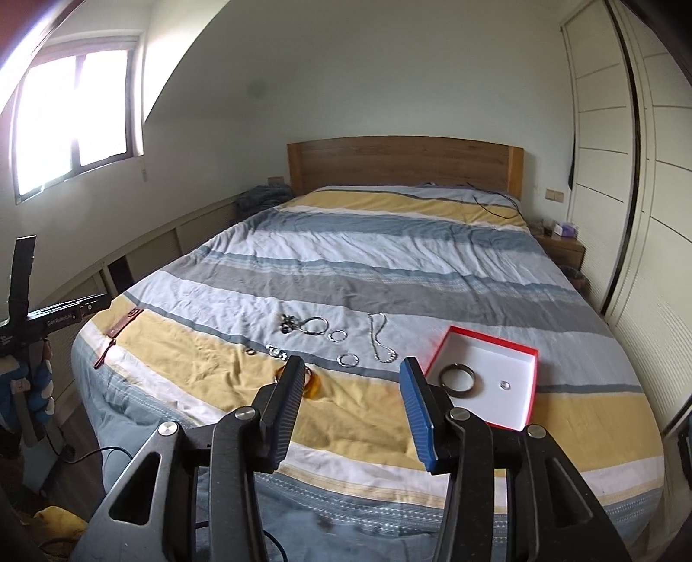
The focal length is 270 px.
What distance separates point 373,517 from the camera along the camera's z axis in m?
0.257

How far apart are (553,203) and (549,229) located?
1.056 feet

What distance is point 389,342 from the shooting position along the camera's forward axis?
569 mm

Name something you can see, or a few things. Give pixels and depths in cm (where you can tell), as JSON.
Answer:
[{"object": "silver chain", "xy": [373, 340]}, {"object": "nightstand", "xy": [562, 249], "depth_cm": 140.0}, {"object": "wooden headboard", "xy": [405, 162], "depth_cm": 178.5}, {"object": "dark bangle", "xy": [456, 376]}, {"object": "amber bangle", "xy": [310, 380]}, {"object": "small ring", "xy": [503, 384]}]

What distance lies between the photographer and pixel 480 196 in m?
1.507

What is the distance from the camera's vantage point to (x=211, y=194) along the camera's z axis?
1.817 meters

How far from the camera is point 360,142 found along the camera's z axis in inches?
70.82

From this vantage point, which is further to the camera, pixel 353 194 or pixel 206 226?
pixel 206 226

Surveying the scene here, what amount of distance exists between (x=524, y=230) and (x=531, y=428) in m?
1.585

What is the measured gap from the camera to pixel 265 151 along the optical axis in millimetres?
2065

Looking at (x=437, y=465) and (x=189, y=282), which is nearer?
(x=437, y=465)

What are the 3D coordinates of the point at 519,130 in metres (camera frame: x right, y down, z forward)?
(1.242, -1.224, 1.413)

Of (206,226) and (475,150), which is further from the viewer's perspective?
(206,226)

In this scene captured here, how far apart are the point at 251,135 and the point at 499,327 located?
248.0 cm

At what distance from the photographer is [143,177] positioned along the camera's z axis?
46.69 inches

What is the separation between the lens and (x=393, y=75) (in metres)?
1.498

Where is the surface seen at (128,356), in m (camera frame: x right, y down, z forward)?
(-0.590, 0.164, 0.503)

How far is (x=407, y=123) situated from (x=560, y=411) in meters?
1.994
